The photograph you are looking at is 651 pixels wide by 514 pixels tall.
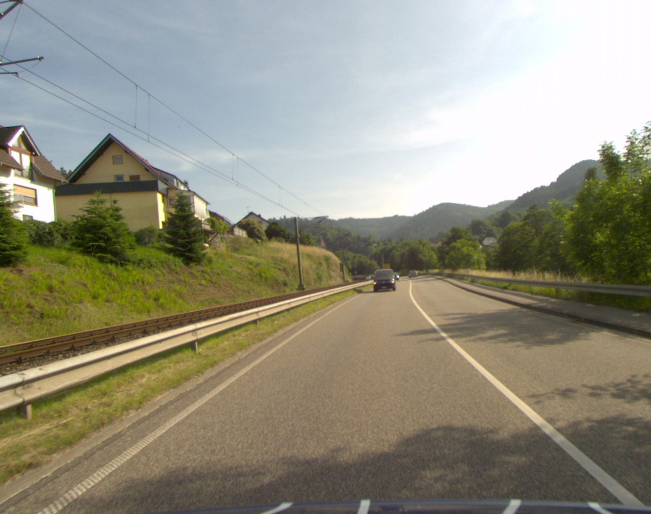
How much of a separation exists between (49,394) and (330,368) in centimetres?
435

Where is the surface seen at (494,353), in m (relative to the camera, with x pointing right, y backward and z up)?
(3.46, -8.63, -1.97)

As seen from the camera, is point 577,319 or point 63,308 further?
point 63,308

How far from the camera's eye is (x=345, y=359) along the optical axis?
28.4 feet

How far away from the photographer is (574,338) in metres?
10.1

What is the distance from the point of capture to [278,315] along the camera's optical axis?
47.6ft

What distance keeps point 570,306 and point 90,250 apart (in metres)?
24.5

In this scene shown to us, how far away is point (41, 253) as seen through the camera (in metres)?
23.3

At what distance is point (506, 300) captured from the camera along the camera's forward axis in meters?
20.6

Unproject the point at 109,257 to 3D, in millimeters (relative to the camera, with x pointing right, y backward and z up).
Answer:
(-11716, -25753, -71)

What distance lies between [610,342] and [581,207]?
7670 millimetres

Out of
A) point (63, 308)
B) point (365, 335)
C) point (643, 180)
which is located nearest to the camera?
point (365, 335)

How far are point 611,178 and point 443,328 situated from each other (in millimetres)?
8294

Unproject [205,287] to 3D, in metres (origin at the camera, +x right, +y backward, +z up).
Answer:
(-8.25, -32.27, -2.27)

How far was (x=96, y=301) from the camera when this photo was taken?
21036mm

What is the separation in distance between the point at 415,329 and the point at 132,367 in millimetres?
8384

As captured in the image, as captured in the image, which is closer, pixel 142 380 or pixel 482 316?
pixel 142 380

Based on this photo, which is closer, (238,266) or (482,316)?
(482,316)

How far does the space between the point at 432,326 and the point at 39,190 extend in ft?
130

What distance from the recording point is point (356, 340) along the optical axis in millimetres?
11121

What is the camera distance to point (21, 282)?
1906cm

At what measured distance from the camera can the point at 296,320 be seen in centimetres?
1515

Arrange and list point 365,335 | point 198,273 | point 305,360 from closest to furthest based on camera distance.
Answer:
point 305,360 < point 365,335 < point 198,273
